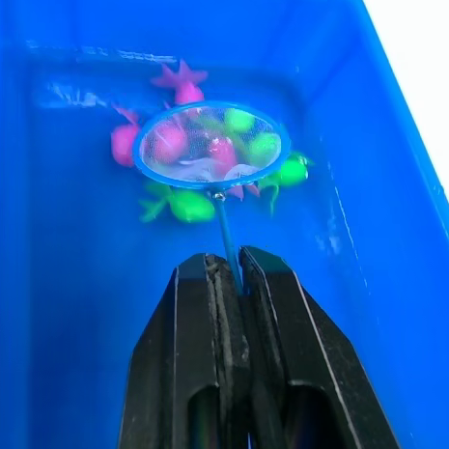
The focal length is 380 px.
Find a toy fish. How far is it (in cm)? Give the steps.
Location: (182, 81)
Endpoints: (162, 73), (202, 92)
Span in the image = sqrt((202 - 162)**2 + (92 - 73)**2) = 44 px
Physical span ~ 2.6 cm
Depth = focal length * physical span / span in the image = 380 * 2.6 / 44 = 22.5 cm
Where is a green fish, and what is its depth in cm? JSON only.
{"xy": [191, 208], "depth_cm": 19.0}
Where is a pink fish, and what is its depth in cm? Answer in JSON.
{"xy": [123, 135], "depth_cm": 20.0}
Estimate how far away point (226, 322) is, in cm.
6.7
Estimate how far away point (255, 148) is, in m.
0.180
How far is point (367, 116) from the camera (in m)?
0.203
